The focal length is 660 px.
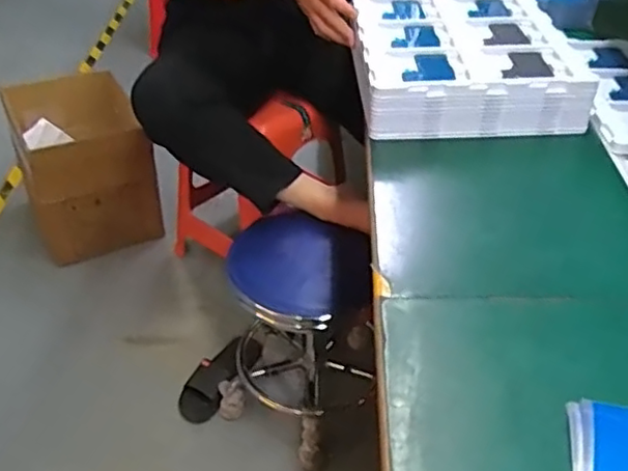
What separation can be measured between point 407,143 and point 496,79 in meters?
0.133

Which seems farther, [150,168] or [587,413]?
[150,168]

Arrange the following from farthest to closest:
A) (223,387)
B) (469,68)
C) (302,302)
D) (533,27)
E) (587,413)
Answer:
(223,387) → (302,302) → (533,27) → (469,68) → (587,413)

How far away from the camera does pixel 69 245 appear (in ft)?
5.494

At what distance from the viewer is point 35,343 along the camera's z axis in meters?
1.529

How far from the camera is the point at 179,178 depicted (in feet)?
5.467

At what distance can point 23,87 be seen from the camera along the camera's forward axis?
63.48 inches

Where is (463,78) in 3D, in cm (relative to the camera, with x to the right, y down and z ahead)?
(18.3, -19.0, 81.5)

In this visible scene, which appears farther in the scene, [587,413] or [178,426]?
[178,426]

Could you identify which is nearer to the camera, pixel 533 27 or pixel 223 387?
pixel 533 27

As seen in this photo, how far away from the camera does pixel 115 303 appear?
162.2 centimetres

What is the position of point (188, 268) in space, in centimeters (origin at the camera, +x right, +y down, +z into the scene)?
(-31.6, 8.4, 166.9)

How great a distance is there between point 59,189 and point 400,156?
1031 millimetres

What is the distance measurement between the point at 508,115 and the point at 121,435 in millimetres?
997

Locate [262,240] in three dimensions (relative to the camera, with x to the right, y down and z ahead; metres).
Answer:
(-0.092, 0.010, 1.196)

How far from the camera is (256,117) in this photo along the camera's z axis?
53.55 inches

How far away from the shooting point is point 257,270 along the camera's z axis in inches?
45.98

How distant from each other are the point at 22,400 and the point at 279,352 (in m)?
0.555

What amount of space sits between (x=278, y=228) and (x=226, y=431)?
1.415 ft

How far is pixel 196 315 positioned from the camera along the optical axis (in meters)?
1.559

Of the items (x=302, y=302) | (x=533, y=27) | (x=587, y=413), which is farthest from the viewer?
(x=302, y=302)

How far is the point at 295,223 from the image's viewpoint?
48.60 inches

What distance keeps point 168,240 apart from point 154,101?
63.1 cm
